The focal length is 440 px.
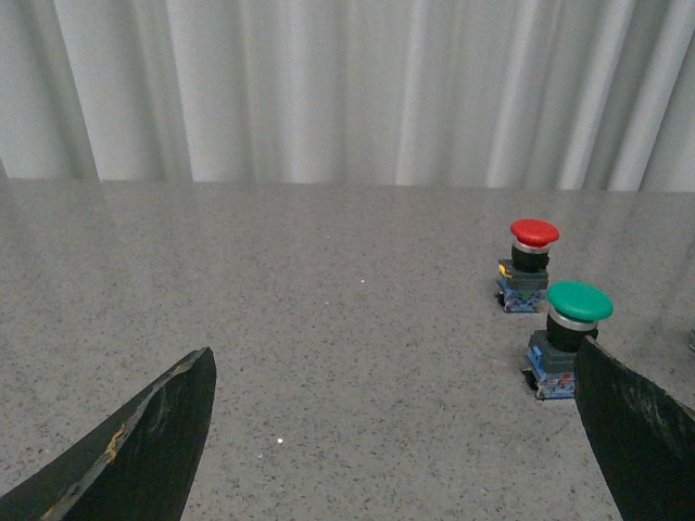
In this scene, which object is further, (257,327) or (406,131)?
(406,131)

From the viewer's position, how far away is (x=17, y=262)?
461 mm

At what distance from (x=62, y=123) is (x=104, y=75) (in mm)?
127

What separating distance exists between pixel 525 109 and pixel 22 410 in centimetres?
67.2

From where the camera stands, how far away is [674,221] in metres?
0.58

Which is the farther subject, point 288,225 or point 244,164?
point 244,164

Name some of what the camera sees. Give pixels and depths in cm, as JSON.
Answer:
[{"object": "bench", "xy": [327, 326], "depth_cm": 36.7}]

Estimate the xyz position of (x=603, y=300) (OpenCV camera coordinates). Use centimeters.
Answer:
(15.9, 2.1, 26.8)

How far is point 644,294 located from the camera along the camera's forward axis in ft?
1.36

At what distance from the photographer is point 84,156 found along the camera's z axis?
2.323 feet

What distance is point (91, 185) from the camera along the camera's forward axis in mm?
684

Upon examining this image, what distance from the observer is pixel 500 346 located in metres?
0.35

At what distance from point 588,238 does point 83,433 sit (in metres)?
0.55

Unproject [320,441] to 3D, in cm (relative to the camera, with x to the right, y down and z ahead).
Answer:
(-1.6, 10.7, 26.5)

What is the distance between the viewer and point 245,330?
1.186 feet

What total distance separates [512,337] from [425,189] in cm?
37.5

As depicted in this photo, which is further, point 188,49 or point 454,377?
point 188,49

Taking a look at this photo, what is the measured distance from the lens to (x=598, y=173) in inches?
26.72
